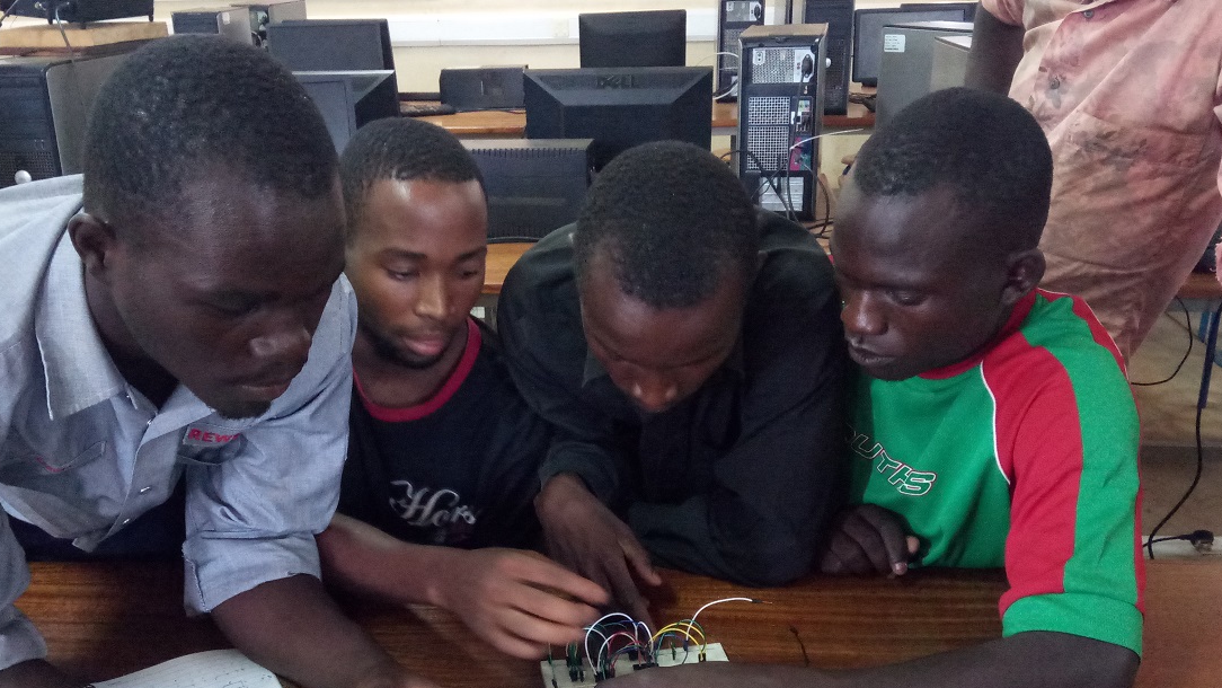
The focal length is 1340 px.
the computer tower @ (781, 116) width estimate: 0.18 m
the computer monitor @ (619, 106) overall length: 0.38 m
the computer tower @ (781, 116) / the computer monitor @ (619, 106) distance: 0.41 m
